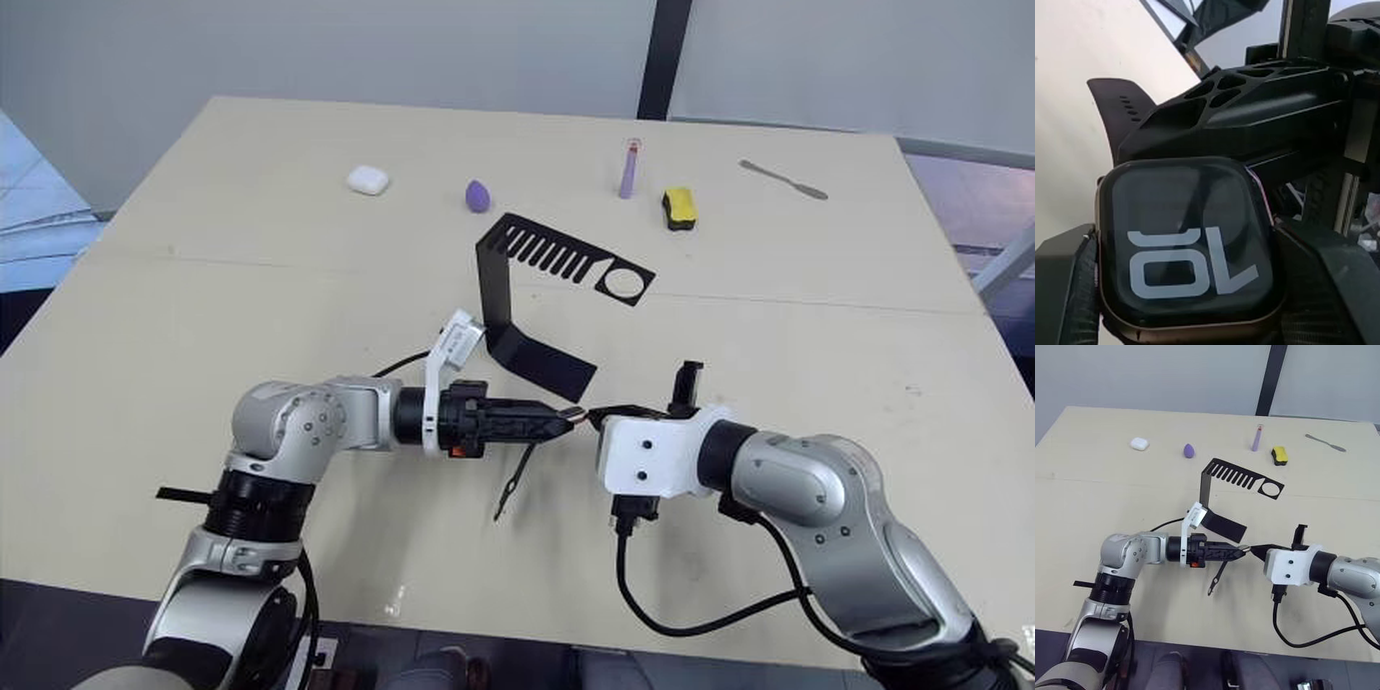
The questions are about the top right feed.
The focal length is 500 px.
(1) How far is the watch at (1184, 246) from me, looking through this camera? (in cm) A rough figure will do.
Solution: The camera is 9cm from the watch at (1184, 246).
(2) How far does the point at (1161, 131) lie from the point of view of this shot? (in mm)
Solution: That's 118mm.
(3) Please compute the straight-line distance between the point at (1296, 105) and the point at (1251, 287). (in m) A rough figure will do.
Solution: Straight line: 0.06m.
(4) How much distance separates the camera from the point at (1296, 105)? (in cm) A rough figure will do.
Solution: I'd say 13cm.
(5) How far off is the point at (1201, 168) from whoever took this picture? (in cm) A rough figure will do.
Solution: Close to 11cm.
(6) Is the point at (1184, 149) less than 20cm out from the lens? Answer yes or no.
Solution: yes
